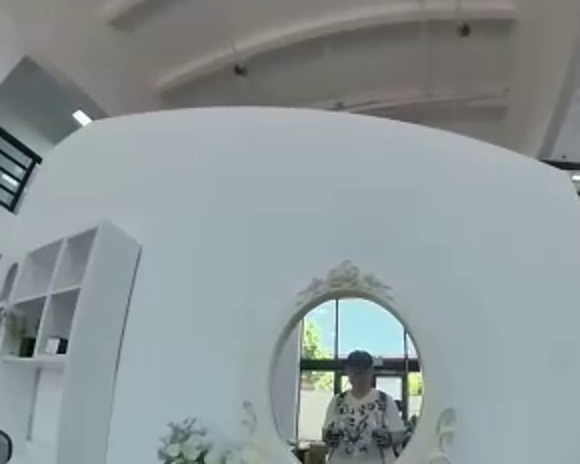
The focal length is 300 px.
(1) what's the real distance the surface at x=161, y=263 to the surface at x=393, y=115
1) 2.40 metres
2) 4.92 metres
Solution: 2)
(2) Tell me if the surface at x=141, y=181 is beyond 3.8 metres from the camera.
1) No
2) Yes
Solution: 1)
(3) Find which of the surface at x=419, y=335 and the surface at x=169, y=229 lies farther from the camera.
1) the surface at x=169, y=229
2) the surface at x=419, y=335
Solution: 1)
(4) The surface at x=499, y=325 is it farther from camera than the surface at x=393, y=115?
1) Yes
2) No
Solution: 2)
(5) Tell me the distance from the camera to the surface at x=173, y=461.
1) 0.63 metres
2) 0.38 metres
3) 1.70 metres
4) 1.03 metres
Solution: 1)
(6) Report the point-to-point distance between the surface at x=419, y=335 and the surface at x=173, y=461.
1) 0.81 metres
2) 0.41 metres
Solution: 1)
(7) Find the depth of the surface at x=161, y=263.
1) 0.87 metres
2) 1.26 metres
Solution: 2)
